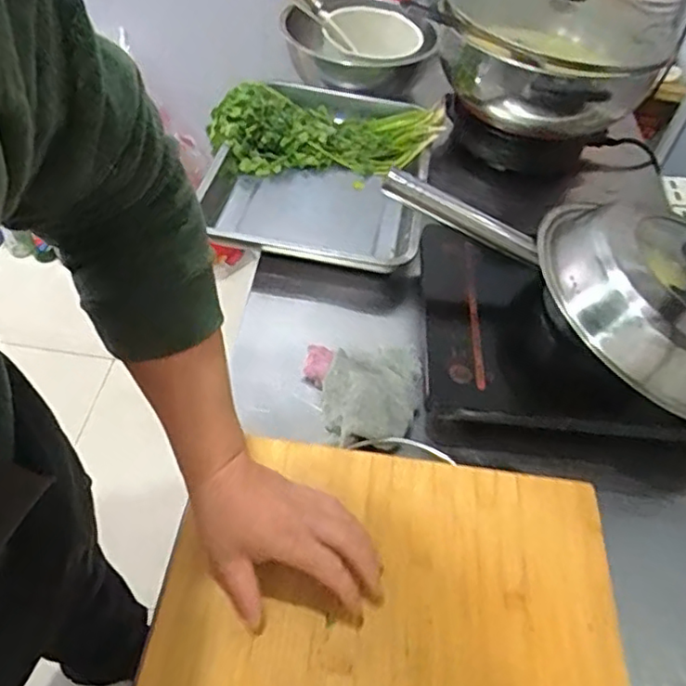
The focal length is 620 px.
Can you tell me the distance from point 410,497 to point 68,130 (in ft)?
1.342

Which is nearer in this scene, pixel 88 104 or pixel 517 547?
pixel 88 104

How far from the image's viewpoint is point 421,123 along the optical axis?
2.956 ft

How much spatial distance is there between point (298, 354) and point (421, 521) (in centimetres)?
31.2

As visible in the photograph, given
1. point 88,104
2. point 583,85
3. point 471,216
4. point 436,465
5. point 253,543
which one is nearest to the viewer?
point 88,104

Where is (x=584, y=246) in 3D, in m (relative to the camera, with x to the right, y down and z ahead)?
(0.251, -0.100, 0.644)

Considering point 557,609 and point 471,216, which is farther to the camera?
point 471,216

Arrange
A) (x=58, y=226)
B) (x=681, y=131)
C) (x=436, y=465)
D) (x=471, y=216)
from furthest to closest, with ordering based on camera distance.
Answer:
(x=681, y=131) → (x=471, y=216) → (x=436, y=465) → (x=58, y=226)

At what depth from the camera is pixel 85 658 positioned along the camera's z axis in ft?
3.297

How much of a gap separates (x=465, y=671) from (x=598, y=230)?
431 millimetres

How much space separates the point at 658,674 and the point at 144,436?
1001 mm

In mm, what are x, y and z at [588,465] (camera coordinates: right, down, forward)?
(256, 128, 650)

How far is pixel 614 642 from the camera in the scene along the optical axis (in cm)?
50.4

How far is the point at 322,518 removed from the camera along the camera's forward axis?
49.7cm

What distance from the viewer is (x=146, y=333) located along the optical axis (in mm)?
428

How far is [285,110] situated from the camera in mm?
916

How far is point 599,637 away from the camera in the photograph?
0.503 metres

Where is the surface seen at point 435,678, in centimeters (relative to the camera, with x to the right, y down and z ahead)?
(7.1, 25.4, 47.2)

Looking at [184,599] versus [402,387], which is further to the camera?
[402,387]

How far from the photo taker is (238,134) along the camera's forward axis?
2.853 feet

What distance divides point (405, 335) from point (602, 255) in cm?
25.4

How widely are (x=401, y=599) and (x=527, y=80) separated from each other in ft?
2.086

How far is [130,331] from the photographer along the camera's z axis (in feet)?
1.409
